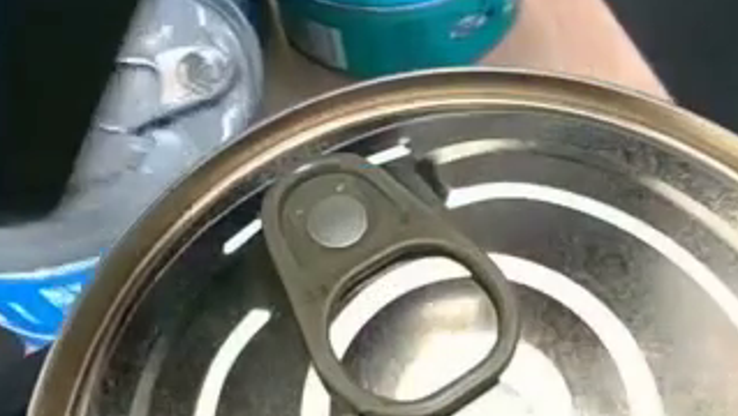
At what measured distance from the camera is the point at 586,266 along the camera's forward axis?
8.8 cm

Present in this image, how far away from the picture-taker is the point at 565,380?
83 mm

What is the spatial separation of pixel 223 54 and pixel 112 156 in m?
0.033

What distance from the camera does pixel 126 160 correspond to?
15.4 cm

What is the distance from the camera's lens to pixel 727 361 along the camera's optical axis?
0.265 ft

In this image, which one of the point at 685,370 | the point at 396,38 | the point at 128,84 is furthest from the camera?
the point at 396,38

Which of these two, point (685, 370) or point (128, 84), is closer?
point (685, 370)

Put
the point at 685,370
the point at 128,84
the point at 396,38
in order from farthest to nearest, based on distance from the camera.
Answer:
the point at 396,38, the point at 128,84, the point at 685,370

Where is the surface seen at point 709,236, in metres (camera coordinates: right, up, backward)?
(0.039, -0.003, -0.085)

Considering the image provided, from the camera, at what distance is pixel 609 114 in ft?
0.293

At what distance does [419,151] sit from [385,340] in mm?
25

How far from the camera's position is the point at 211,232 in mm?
90

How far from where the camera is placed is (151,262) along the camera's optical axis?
0.087 meters

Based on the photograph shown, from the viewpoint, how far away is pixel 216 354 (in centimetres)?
8.6

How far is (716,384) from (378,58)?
16.7cm

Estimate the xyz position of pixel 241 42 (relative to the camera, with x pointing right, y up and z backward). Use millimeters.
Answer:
(-28, 37, -168)

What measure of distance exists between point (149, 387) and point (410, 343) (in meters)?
0.029

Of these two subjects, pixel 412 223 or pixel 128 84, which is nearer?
pixel 412 223

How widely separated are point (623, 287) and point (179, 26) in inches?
4.87

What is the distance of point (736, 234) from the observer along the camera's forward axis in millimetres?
83

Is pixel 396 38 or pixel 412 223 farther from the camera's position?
pixel 396 38

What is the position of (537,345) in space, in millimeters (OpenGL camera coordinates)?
(19, -16, -85)
